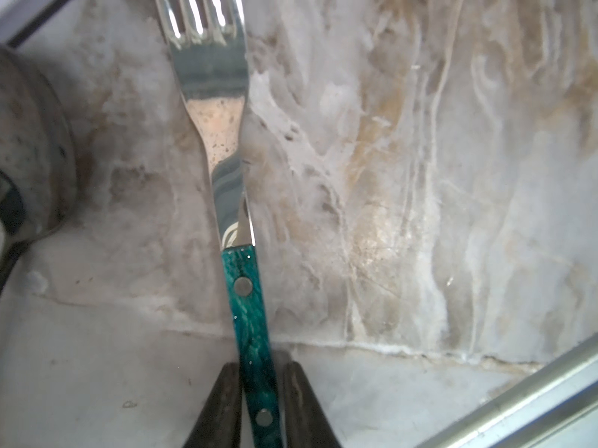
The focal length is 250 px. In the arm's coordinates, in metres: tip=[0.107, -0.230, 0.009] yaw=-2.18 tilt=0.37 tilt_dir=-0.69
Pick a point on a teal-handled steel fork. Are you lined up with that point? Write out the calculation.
Teal-handled steel fork: pixel (213, 127)
Spot straight below the gripper: (265, 375)
Offset right in the image ≈ -0.017 m
Offset up in the image ≈ 0.083 m
Image right, in the arm's axes = (cos(yaw), sin(yaw)) = (cos(-2.18), sin(-2.18)) = (-0.572, -0.820)
Image up, in the arm's axes = (-sin(yaw), cos(yaw)) = (0.820, -0.572)
Move = offset right × image right + offset up × image up = -0.017 × (-0.572, -0.820) + 0.083 × (0.820, -0.572) = (0.078, -0.034) m
Target = tip + move = (0.107, -0.230) + (0.078, -0.034) = (0.185, -0.264) m
Distance to move = √(0.078² + (-0.034)²) = 0.085 m
Lined up (within 0.02 m)? 0.085 ≥ 0.02, so no
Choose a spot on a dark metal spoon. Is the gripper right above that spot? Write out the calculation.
Dark metal spoon: pixel (15, 139)
Spot straight below the gripper: (265, 375)
Offset right in the image ≈ -0.069 m
Offset up in the image ≈ 0.076 m
Image right, in the arm's axes = (cos(yaw), sin(yaw)) = (cos(-2.18), sin(-2.18)) = (-0.572, -0.820)
Image up, in the arm's axes = (-sin(yaw), cos(yaw)) = (0.820, -0.572)
Move = offset right × image right + offset up × image up = -0.069 × (-0.572, -0.820) + 0.076 × (0.820, -0.572) = (0.102, 0.013) m
Target = tip + move = (0.107, -0.230) + (0.102, 0.013) = (0.209, -0.217) m
Distance to move = √(0.102² + 0.013²) = 0.103 m
Lined up (within 0.02 m)? 0.103 ≥ 0.02, so no
